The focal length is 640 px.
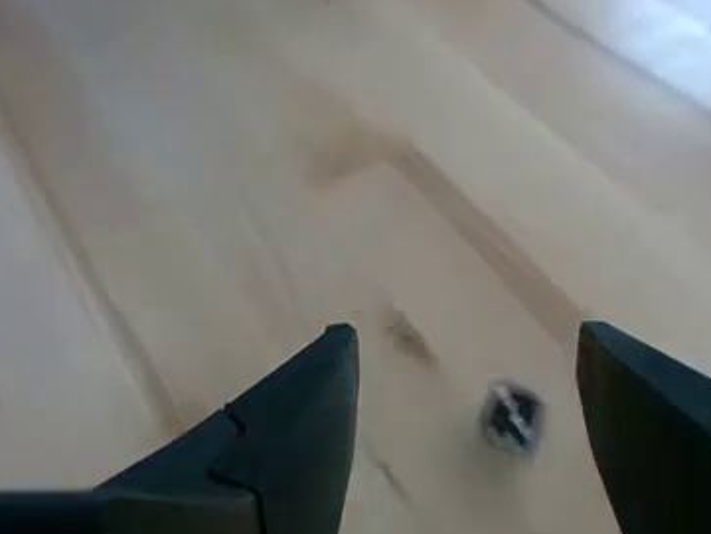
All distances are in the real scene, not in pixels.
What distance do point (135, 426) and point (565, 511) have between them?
0.406 feet

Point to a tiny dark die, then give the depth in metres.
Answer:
(512, 416), 0.174 metres

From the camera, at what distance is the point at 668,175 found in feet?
0.698

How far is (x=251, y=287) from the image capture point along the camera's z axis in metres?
0.216

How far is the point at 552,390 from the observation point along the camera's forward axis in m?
0.179

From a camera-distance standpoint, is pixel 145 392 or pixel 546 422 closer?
pixel 546 422

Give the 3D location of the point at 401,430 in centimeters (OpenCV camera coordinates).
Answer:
(1.3, 4.5, 18.1)

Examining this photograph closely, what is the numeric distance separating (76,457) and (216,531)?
161 millimetres

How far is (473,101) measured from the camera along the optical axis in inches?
9.73

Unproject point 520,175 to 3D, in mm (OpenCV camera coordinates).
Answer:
(59, -33, 224)

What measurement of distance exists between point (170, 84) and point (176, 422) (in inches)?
6.00

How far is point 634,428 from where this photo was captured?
0.268 feet

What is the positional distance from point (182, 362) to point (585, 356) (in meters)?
0.139

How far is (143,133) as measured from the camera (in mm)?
266

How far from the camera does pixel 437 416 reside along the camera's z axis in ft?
0.596

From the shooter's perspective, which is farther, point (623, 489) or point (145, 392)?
point (145, 392)

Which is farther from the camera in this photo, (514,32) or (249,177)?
(514,32)

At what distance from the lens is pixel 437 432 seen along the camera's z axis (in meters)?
0.179
